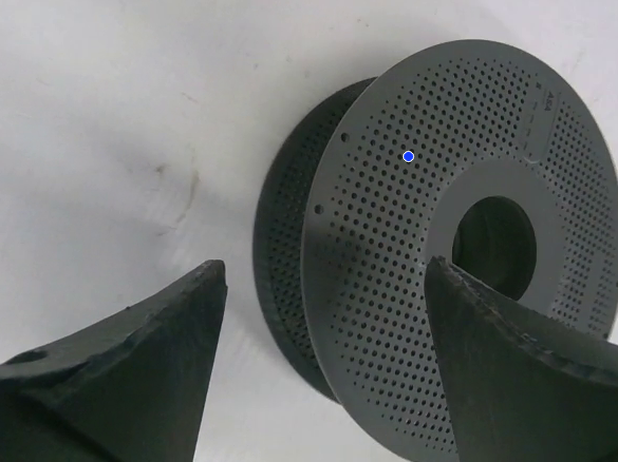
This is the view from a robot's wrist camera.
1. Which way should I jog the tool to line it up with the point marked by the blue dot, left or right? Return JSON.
{"result": "right"}
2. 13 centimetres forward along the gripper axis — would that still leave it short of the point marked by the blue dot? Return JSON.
{"result": false}
